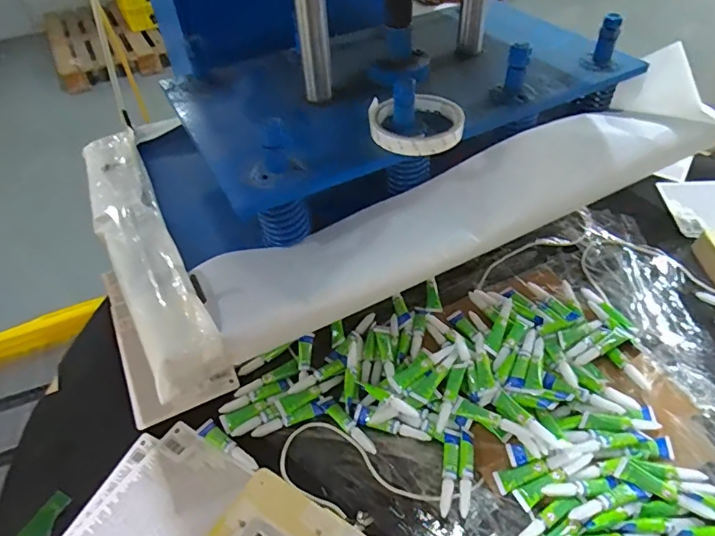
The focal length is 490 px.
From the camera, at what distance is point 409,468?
1.581 feet

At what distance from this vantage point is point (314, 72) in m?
0.51

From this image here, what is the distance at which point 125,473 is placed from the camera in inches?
19.32

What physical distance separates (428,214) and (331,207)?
98 mm

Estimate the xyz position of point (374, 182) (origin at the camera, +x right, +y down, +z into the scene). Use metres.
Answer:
(0.018, -0.090, 0.511)

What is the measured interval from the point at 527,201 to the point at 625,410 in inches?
9.07

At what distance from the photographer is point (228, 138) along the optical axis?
48.6 cm

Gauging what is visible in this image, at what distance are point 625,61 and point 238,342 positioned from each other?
1.712ft

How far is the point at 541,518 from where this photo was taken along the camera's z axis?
0.43 meters

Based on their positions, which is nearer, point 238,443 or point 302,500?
point 302,500

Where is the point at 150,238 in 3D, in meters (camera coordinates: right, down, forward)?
(-0.207, -0.030, 0.488)

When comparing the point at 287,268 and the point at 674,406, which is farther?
the point at 674,406

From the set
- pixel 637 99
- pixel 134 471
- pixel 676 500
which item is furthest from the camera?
pixel 637 99

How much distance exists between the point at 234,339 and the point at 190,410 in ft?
0.57

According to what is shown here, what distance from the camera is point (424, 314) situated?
595mm

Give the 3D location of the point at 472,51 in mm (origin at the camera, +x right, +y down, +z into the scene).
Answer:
(140, -265, 596)

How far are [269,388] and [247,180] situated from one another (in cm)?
23.8

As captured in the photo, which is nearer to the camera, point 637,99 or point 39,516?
point 39,516

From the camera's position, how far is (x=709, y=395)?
519mm

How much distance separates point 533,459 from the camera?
1.505 feet

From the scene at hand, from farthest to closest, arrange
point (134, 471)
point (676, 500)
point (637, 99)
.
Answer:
1. point (637, 99)
2. point (134, 471)
3. point (676, 500)

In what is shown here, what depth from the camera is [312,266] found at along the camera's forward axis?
1.467ft

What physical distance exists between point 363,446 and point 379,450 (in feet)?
0.06
